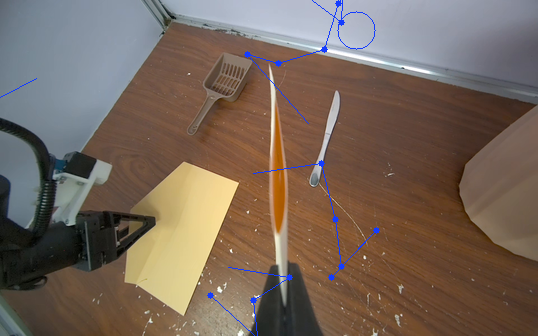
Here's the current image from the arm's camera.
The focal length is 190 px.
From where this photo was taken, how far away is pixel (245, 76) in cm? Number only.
45.2
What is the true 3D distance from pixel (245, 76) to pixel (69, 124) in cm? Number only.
49.2
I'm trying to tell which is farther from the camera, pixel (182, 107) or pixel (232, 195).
pixel (182, 107)
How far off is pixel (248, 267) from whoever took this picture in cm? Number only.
32.0
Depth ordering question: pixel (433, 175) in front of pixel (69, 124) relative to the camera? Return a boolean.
true
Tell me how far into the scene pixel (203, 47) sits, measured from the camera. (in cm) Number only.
56.7
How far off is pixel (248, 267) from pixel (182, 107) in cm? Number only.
40.6
